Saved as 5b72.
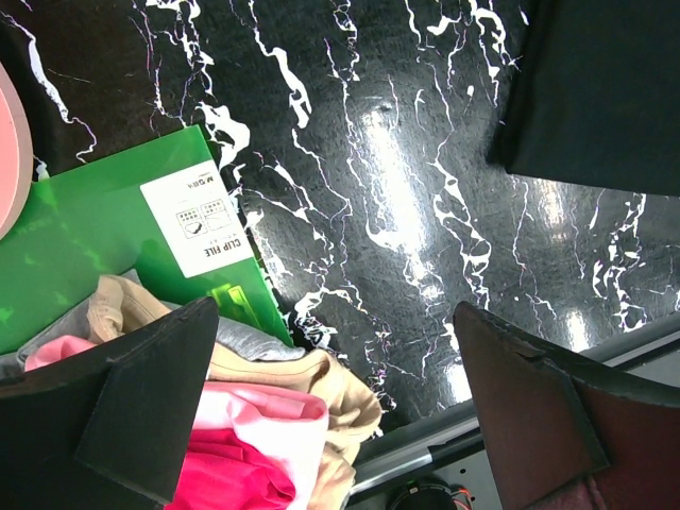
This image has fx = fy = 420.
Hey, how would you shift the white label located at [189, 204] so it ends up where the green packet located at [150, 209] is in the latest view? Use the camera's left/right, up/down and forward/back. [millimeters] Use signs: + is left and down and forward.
[27, 3, 0]
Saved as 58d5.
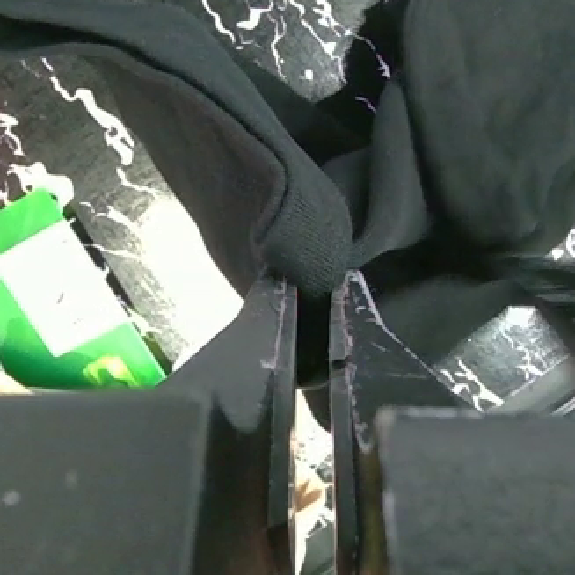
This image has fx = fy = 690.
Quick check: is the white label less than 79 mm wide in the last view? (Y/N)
Y
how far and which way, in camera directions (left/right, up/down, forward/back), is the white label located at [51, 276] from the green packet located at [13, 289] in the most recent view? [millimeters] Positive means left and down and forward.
[-24, -8, -1]
